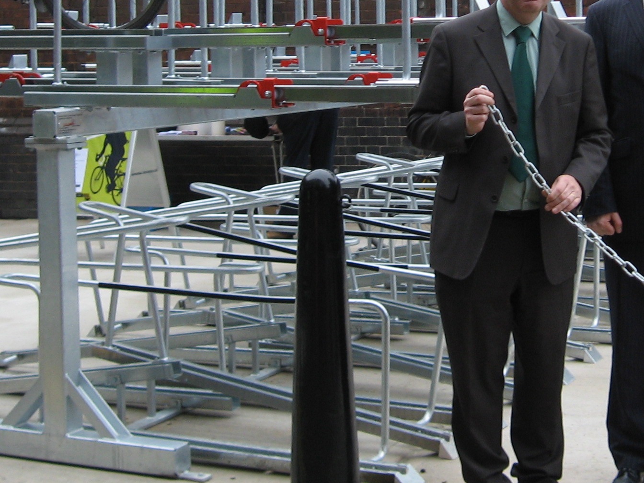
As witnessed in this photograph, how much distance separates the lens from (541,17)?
4.29 m

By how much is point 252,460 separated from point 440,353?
92 centimetres

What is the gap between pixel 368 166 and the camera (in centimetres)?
1282

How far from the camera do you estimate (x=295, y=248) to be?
6.43 m

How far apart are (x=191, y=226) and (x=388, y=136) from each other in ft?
23.6

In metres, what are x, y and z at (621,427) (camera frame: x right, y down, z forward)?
(1.12, 0.70, 4.59)

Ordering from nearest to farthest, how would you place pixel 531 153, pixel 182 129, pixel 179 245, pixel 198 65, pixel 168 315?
pixel 531 153, pixel 168 315, pixel 198 65, pixel 179 245, pixel 182 129

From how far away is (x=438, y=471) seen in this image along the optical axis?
503 centimetres

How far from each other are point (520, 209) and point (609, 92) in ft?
2.16

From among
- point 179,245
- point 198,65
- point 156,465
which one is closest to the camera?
point 156,465

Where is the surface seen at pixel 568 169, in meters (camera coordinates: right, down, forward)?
(0.84, -0.25, 4.16)

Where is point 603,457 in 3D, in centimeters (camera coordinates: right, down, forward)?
(118, 90, 513)

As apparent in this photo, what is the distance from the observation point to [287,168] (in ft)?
28.3

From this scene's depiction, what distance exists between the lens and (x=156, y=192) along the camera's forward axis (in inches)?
491

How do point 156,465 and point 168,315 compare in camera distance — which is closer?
point 156,465

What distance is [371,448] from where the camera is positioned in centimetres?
540

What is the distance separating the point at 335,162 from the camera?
13.2 metres

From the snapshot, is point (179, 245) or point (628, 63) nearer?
point (628, 63)

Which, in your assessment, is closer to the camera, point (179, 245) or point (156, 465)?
point (156, 465)

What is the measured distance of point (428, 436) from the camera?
5212 mm

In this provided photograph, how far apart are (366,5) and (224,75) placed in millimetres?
6790

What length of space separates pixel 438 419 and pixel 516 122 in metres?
1.93

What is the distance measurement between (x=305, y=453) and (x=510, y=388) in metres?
2.00
